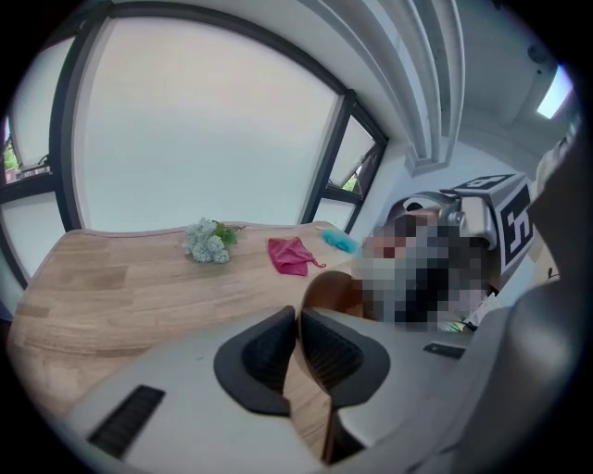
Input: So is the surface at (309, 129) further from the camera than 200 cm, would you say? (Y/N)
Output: N
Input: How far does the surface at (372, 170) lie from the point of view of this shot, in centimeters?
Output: 153.3 cm
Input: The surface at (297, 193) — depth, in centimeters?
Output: 111.2 cm
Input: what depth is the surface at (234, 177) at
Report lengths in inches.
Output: 29.9 in
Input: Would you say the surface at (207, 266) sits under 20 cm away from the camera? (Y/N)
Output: N
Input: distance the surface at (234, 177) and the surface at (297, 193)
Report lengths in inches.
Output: 20.4 in
